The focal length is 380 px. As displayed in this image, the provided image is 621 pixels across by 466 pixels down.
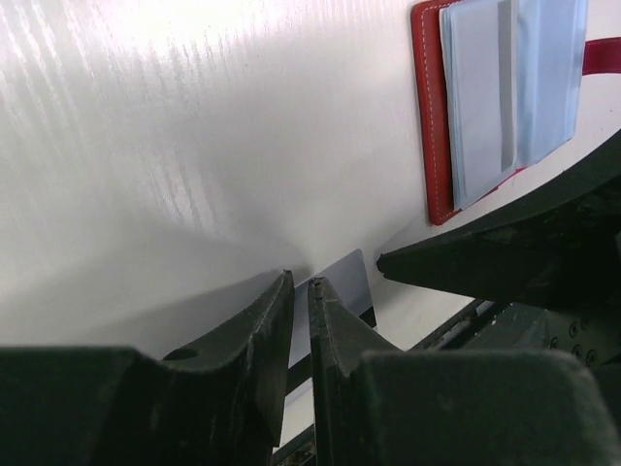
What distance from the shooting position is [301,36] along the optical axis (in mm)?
131

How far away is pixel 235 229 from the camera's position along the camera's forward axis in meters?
0.133

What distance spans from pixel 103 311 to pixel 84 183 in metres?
0.038

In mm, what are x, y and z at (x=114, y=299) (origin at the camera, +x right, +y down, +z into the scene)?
(-61, 19, 115)

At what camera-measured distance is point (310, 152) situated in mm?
145

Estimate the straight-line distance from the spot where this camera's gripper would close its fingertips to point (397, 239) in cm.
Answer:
6.4

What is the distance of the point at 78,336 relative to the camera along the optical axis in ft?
0.364

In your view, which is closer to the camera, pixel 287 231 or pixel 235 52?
pixel 235 52

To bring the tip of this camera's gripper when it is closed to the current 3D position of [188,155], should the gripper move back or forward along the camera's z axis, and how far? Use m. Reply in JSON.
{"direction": "back", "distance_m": 0.031}

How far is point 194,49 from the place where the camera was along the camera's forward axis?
111 millimetres

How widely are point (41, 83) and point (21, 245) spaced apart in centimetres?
4.1

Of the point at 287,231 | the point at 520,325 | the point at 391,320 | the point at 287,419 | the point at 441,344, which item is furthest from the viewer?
the point at 520,325

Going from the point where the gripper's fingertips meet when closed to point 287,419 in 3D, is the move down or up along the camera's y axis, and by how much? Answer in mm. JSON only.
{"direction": "down", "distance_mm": 64}

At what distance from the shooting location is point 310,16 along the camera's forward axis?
13.1 centimetres

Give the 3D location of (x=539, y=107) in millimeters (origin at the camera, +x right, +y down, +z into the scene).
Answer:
(135, -77, 223)

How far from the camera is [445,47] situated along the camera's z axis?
0.165 metres

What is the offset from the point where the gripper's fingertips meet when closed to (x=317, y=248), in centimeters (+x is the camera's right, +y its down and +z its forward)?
(0.8, -1.4, 0.9)

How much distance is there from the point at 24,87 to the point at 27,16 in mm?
16

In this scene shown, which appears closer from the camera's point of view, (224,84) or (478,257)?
(224,84)

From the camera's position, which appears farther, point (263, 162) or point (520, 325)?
point (520, 325)

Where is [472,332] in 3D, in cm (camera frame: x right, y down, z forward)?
(11.3, 6.7, 26.8)

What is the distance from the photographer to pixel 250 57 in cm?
12.2

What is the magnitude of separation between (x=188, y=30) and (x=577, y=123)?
0.948ft

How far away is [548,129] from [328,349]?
0.232m

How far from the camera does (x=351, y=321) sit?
0.096 metres

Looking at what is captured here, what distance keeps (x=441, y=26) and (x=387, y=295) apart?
12.6 cm

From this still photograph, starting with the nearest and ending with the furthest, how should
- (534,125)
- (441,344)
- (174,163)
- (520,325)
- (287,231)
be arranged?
(174,163) → (287,231) → (534,125) → (441,344) → (520,325)
